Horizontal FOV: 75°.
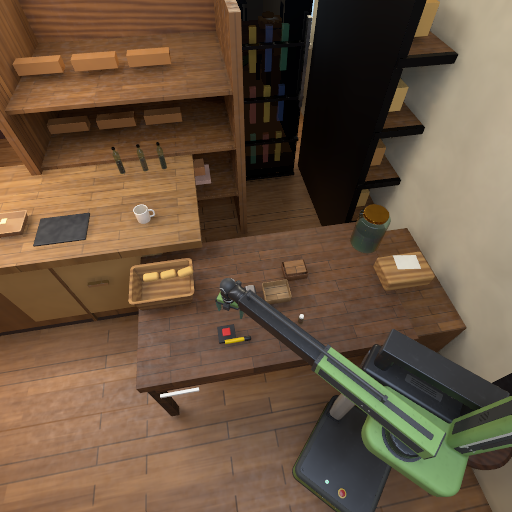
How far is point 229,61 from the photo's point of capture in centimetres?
220.8

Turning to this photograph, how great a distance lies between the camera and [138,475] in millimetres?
2204

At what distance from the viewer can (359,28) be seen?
7.091ft

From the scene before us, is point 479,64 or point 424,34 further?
point 424,34

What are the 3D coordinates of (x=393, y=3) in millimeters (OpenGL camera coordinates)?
(736, 1351, -1773)

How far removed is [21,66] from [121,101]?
0.77 m

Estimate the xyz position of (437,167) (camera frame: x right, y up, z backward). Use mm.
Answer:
(1174, 572, -2142)

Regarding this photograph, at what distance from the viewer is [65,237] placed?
6.921 feet

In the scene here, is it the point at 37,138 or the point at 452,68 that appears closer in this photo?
the point at 452,68

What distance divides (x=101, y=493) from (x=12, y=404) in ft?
3.19

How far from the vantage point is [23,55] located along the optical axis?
2477 millimetres

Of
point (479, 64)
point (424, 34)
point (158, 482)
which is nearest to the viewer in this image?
point (479, 64)

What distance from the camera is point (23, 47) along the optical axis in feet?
8.18

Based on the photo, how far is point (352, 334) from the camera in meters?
1.93

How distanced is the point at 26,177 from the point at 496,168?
3054 millimetres

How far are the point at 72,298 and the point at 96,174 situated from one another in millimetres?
953

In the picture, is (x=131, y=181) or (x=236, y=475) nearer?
(x=236, y=475)

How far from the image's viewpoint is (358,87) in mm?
2287

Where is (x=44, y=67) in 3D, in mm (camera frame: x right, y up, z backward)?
(-1479, 1318, -2316)

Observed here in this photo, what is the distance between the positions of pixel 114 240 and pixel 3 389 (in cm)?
157.2

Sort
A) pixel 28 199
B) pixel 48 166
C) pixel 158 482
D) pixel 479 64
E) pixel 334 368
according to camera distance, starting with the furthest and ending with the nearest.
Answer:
pixel 48 166 → pixel 28 199 → pixel 158 482 → pixel 479 64 → pixel 334 368

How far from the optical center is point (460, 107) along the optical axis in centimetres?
188.3

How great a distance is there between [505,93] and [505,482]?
216.1 centimetres
